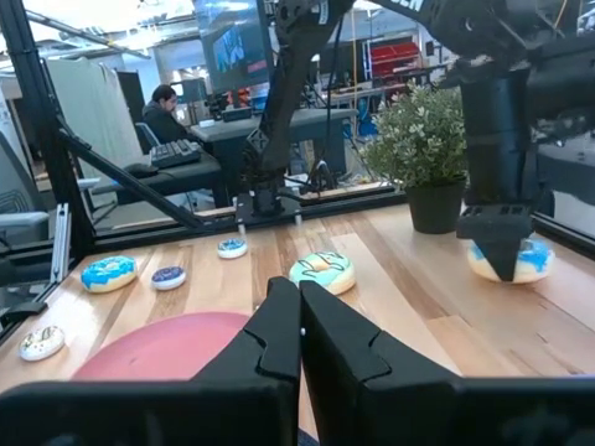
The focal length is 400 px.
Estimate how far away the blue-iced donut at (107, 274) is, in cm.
57.9
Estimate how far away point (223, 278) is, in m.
0.583
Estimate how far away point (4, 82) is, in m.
3.285
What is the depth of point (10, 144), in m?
1.852
